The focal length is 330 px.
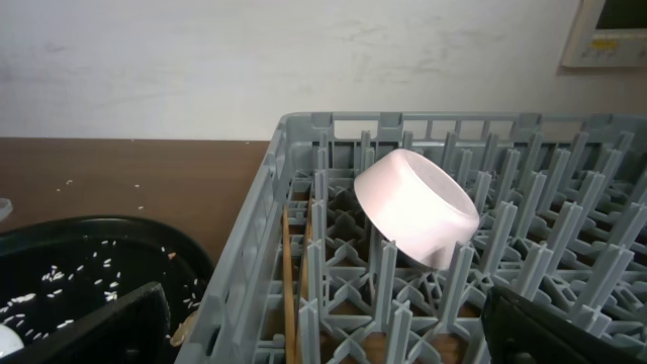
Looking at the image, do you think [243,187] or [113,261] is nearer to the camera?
[113,261]

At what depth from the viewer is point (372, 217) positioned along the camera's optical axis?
0.893ft

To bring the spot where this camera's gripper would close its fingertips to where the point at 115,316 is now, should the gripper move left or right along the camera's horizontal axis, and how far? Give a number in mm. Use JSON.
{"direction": "left", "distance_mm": 45}

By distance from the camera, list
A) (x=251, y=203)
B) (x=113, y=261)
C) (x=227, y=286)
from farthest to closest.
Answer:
(x=113, y=261) > (x=251, y=203) > (x=227, y=286)

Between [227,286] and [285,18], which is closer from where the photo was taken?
[227,286]

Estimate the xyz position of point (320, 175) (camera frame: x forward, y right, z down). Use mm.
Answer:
(385, 0, -6)

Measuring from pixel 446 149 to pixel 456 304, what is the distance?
0.248 meters

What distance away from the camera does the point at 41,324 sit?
282 millimetres

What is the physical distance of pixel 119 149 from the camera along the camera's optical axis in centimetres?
62.2

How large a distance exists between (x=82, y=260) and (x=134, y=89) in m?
0.377

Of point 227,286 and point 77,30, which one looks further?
point 77,30

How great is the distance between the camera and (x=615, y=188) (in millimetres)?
434

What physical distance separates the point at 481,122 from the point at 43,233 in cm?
58.7

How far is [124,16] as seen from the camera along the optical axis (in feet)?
1.805

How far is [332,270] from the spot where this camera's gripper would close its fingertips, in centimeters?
22.4

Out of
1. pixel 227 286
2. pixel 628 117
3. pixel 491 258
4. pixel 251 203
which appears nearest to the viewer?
pixel 227 286

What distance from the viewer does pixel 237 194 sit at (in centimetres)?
47.5

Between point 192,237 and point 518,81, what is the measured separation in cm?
57.2

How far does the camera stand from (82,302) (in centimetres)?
30.1

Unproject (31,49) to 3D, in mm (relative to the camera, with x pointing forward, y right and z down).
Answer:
(587, -521, -238)

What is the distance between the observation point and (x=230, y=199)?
1.514ft

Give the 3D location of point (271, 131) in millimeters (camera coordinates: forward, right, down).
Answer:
(635, -95, -94)

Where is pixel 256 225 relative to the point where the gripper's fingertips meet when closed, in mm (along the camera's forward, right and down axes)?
(177, -53, 3)

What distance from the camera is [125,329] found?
76 millimetres

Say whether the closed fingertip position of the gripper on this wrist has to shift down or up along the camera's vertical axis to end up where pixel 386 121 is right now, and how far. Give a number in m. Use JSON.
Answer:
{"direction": "up", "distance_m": 0.118}

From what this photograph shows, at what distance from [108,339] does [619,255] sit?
0.960 ft

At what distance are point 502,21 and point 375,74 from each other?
0.213 metres
